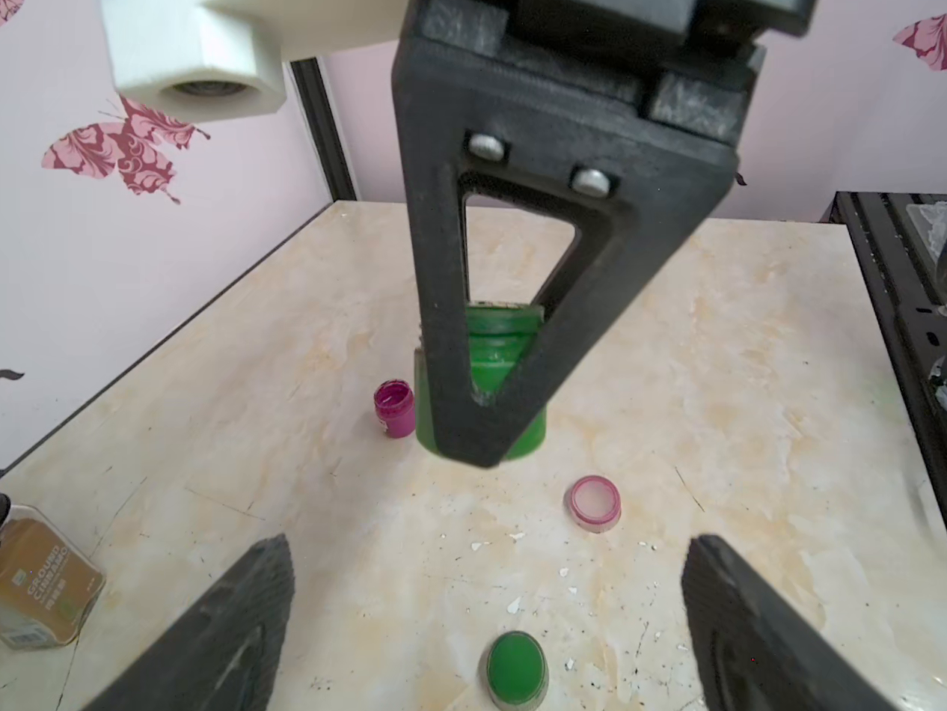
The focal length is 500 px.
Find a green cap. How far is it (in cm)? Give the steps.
Location: (517, 677)
Opposite edges: (484, 673), (547, 673)
Apparent size = 547 − 484 = 63 px
Actual size ≈ 3.3 cm
Distance = focal length × actual size / apparent size = 500 × 3.3 / 63 = 26.2 cm
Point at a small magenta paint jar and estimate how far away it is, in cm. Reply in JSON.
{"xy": [393, 397], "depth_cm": 41.8}
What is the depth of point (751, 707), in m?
0.078
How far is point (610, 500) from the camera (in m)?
0.339
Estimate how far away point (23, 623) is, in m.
0.299
